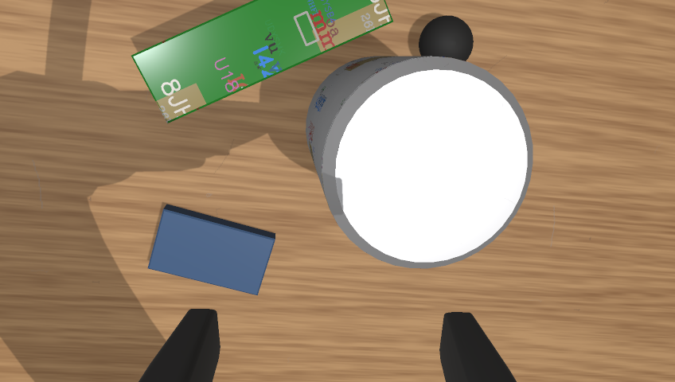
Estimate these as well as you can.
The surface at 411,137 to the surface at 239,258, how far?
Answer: 14.3 centimeters
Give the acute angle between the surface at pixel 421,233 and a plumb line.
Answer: 90 degrees
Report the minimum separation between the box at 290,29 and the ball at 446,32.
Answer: 2.4 centimeters
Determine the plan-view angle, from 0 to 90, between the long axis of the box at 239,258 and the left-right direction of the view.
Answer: 18 degrees
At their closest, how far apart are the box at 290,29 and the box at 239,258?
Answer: 5.2 centimeters
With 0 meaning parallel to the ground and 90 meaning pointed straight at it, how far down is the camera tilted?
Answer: 74 degrees
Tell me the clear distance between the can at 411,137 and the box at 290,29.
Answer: 1.1 centimeters
